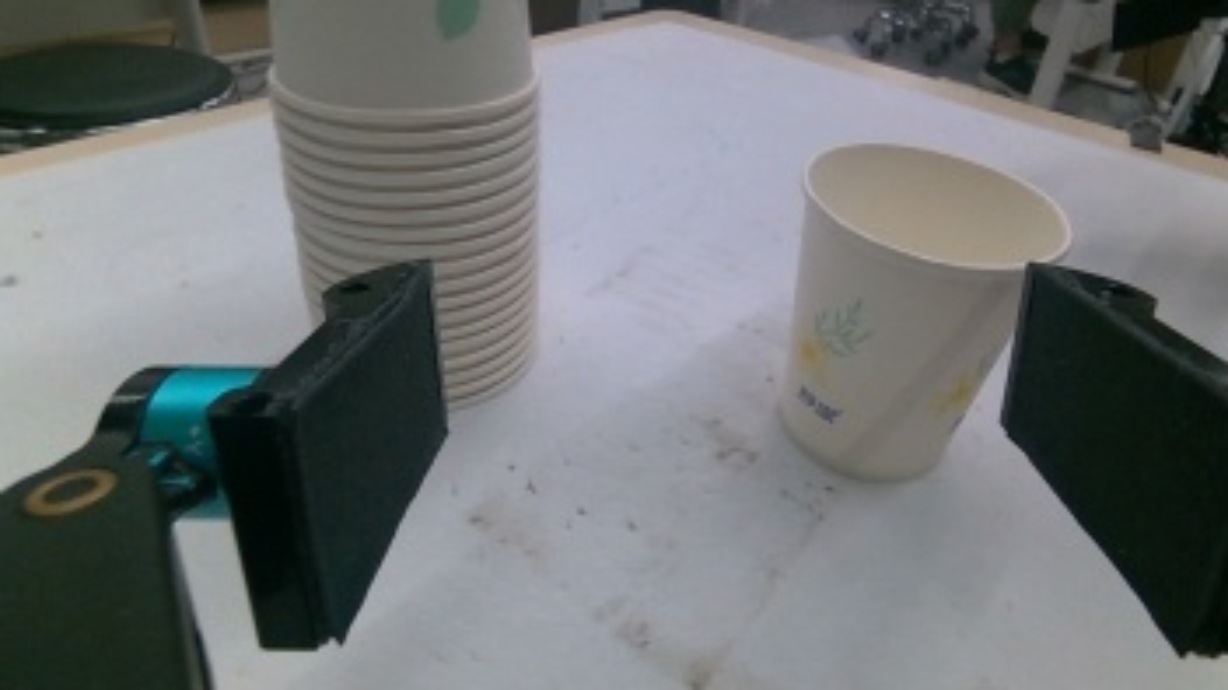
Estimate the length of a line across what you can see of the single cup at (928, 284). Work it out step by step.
Real size ≈ 9.7 cm
Edges: (906, 478), (944, 154)
Size in the image = √((944 - 906)² + (478 - 154)²) = 326 px
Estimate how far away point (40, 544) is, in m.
0.057
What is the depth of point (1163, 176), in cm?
46.9
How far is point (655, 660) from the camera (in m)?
0.174
